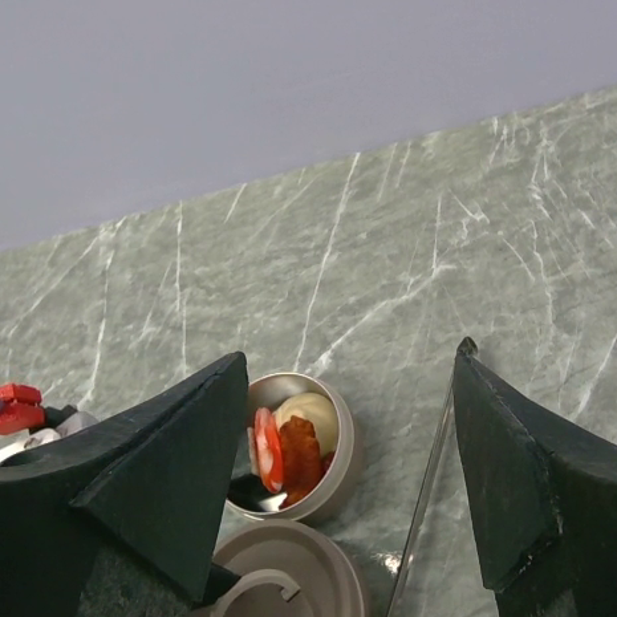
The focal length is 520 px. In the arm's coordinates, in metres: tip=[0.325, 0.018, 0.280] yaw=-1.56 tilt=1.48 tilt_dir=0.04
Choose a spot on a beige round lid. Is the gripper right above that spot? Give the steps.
Beige round lid: pixel (297, 577)
Where the gripper would land: (481, 539)
Gap right in the picture ≈ -0.110 m
Gap up in the picture ≈ -0.027 m
Picture right, in the arm's axes = (cos(yaw), sin(yaw)) = (cos(-1.56), sin(-1.56)) = (0.011, -1.000)
Picture up, in the arm's axes = (-sin(yaw), cos(yaw)) = (1.000, 0.011)
Move = gap right × picture right + gap up × picture up = -0.110 × (0.011, -1.000) + (-0.027) × (1.000, 0.011) = (-0.028, 0.110) m
Goal = tip + move = (0.325, 0.018) + (-0.028, 0.110) = (0.297, 0.128) m
Length of the move = √((-0.028)² + 0.110²) = 0.114 m
Lined up (within 0.02 m)? 0.114 ≥ 0.02, so no
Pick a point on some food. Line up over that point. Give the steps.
Food: pixel (295, 437)
Where the gripper would land: (481, 539)
Gap right in the picture ≈ -0.119 m
Gap up in the picture ≈ 0.066 m
Picture right, in the arm's axes = (cos(yaw), sin(yaw)) = (cos(-1.56), sin(-1.56)) = (0.011, -1.000)
Picture up, in the arm's axes = (-sin(yaw), cos(yaw)) = (1.000, 0.011)
Move = gap right × picture right + gap up × picture up = -0.119 × (0.011, -1.000) + 0.066 × (1.000, 0.011) = (0.065, 0.120) m
Goal = tip + move = (0.325, 0.018) + (0.065, 0.120) = (0.390, 0.138) m
Length of the move = √(0.065² + 0.120²) = 0.136 m
Lined up already (within 0.02 m)? 0.136 ≥ 0.02, so no
